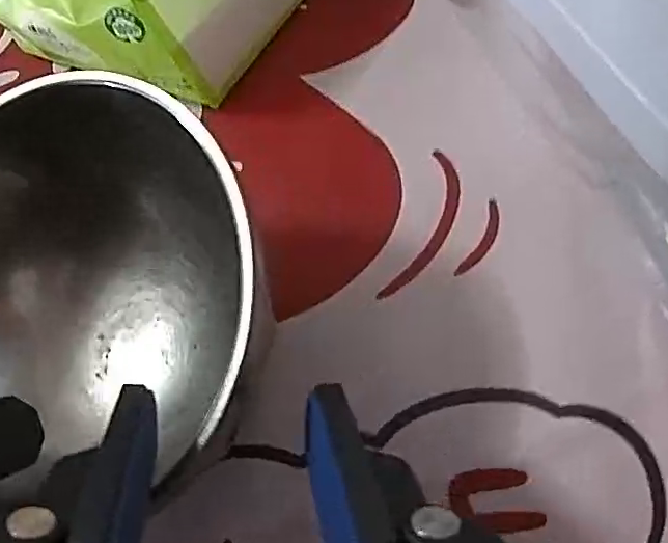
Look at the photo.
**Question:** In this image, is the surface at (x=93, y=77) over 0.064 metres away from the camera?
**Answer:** yep

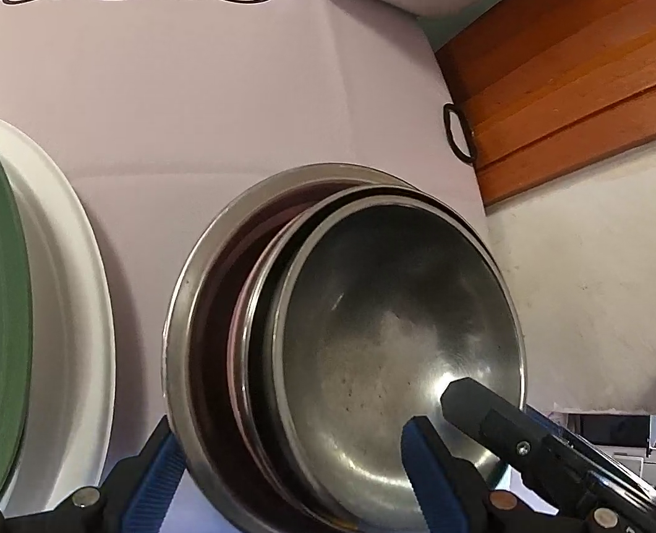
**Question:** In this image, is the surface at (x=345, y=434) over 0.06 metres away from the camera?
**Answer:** yep

